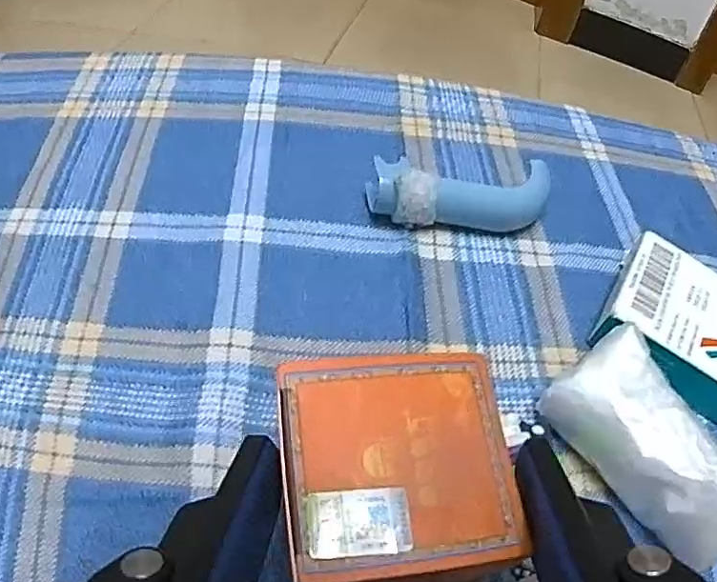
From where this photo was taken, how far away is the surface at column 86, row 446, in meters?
Maybe 0.145 meters.

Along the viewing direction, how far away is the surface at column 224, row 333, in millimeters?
Roughly 172 millimeters from the viewpoint.

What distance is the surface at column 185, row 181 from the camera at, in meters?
Somewhere near 0.209 meters.

